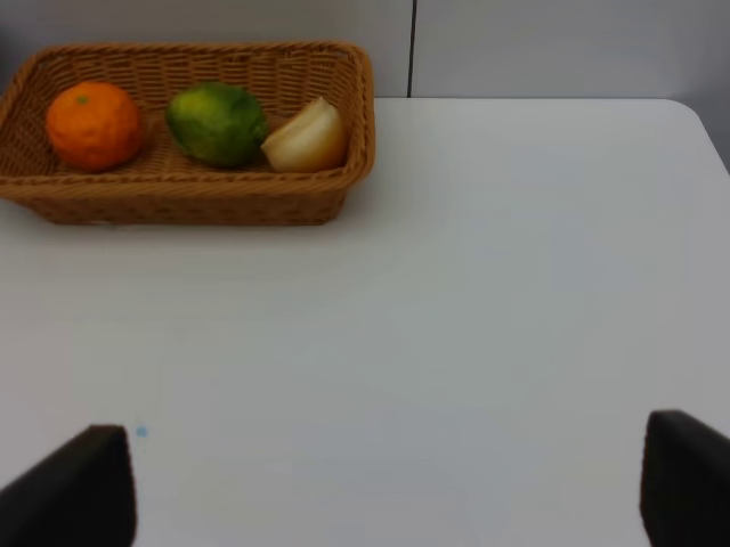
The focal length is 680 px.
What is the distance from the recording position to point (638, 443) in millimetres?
411

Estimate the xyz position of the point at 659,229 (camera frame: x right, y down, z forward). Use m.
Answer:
(0.233, -0.039, 0.546)

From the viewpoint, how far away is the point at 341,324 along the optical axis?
1.567 ft

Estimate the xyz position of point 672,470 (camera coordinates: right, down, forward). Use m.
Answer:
(0.048, 0.030, 0.108)

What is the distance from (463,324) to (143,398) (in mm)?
217

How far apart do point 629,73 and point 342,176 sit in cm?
34.5

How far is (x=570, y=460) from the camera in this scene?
403 millimetres

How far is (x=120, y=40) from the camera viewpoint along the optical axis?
2.077ft

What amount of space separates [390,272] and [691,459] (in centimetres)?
41.4

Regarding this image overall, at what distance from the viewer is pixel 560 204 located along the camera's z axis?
57.0 centimetres

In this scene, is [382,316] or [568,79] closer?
[382,316]

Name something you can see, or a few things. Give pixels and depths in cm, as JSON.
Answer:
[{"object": "orange-tan basket", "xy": [184, 199], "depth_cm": 50.5}]

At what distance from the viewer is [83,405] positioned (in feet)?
1.420

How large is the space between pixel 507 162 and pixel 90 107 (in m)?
0.348

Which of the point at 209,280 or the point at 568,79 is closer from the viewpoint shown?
the point at 209,280

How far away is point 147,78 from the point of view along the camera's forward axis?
616mm

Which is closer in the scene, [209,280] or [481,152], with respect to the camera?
[209,280]

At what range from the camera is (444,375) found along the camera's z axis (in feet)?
1.464
